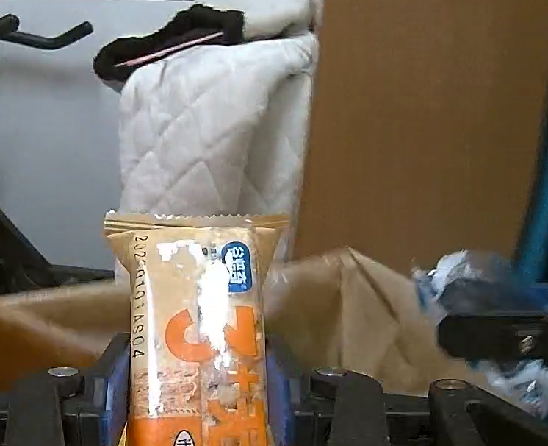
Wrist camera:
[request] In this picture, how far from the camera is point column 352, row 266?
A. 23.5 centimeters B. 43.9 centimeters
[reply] B. 43.9 centimeters
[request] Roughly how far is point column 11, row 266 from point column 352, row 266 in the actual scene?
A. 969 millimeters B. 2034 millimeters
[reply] A. 969 millimeters
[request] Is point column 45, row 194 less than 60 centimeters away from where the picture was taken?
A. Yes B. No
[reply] B. No
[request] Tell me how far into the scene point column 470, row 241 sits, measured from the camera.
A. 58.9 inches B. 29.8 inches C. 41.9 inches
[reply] B. 29.8 inches
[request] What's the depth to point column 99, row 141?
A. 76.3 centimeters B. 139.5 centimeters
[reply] B. 139.5 centimeters
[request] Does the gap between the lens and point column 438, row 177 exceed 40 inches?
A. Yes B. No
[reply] B. No
